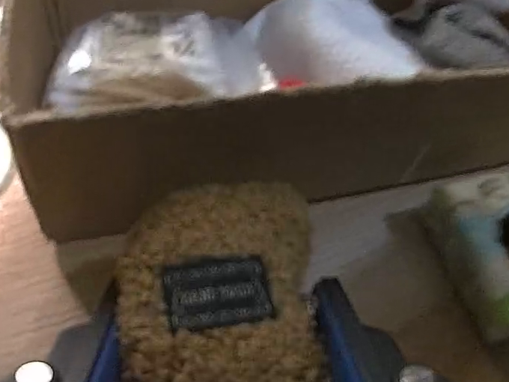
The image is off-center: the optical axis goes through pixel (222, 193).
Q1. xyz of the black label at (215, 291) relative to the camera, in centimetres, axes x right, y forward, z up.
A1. (-0.1, 9.9, -2.5)

